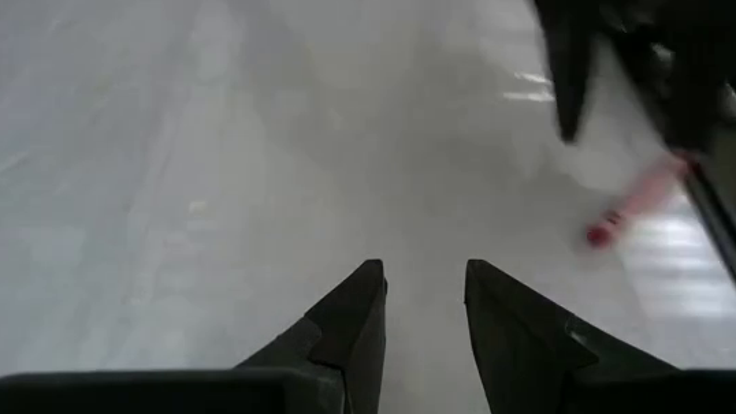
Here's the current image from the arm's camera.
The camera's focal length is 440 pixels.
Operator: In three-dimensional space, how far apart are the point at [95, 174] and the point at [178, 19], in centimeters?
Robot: 9.5cm or so.
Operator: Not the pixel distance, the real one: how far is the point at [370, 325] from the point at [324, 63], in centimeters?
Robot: Somewhere around 15.7cm.
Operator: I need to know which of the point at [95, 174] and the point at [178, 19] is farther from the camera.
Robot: The point at [178, 19] is the more distant one.
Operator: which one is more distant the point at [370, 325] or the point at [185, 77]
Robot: The point at [185, 77] is more distant.
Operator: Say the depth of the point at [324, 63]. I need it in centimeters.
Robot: 20.6cm.
